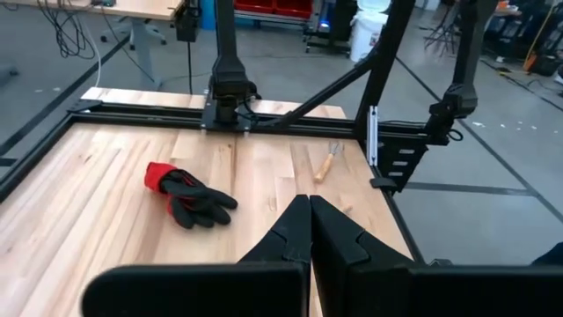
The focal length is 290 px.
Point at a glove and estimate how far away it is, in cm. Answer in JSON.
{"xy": [196, 202], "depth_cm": 49.2}
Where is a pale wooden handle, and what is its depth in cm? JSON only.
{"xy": [319, 176], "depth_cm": 64.2}
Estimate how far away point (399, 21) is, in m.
0.61
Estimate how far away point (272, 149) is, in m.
0.71
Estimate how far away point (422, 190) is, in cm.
199.3
